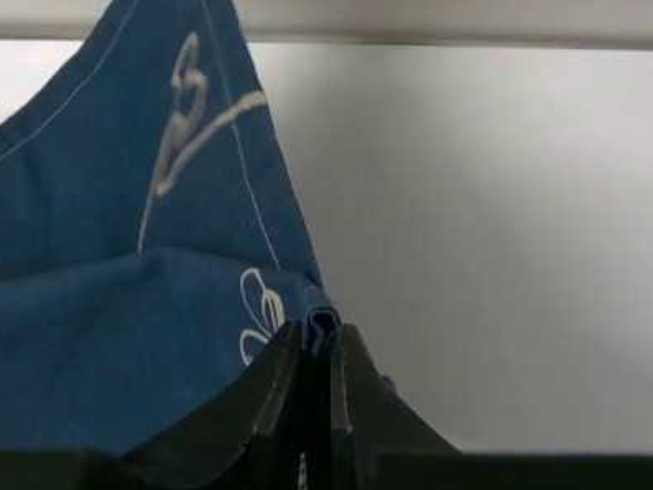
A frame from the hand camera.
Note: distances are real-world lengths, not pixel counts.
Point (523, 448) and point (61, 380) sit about 0.25 m from each other.
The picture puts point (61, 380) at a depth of 0.28 m.
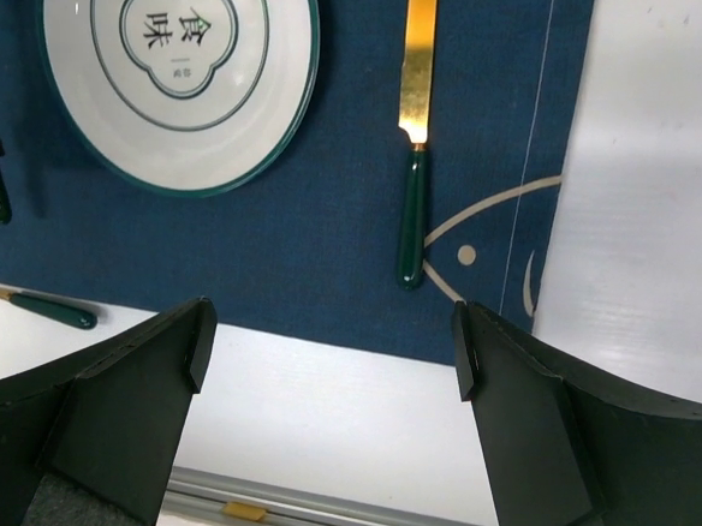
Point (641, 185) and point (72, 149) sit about 0.35 m from each other.
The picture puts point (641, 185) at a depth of 0.24 m.
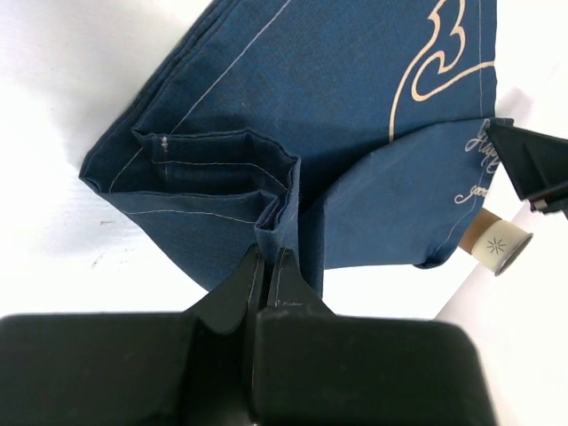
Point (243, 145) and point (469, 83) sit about 0.24 m from each other.
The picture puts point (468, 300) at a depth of 0.86 m.
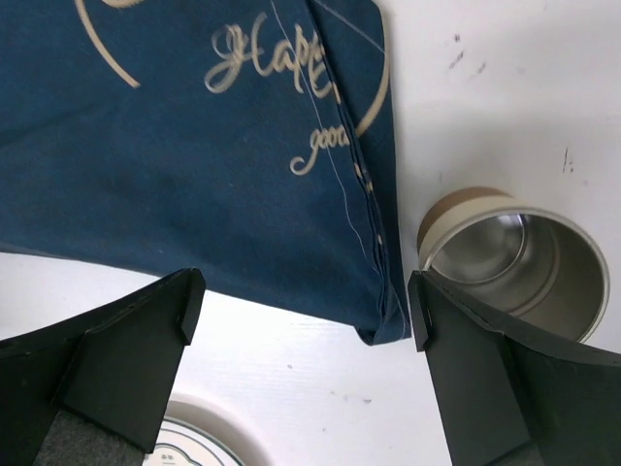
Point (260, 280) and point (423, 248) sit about 0.11 m from each other.
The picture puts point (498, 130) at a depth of 0.22 m.
